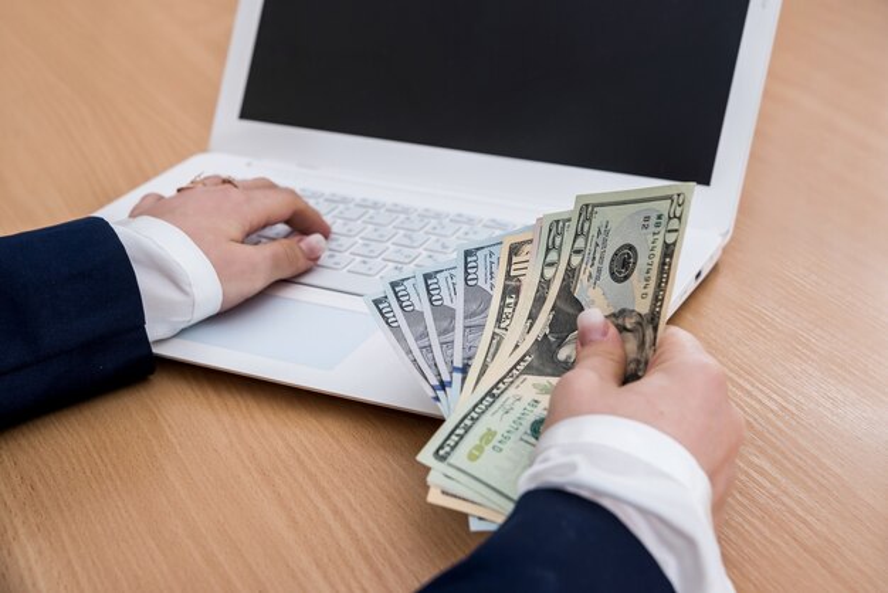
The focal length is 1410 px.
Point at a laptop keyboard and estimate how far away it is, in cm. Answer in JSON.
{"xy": [382, 239], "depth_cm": 78.3}
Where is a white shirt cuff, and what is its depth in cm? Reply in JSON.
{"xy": [169, 275], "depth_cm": 69.9}
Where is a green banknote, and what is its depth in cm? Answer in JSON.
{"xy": [583, 278], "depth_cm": 63.2}
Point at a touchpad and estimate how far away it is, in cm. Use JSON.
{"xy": [285, 331], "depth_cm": 70.4}
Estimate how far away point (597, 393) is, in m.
0.563
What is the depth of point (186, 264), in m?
0.699
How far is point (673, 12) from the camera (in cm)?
78.4
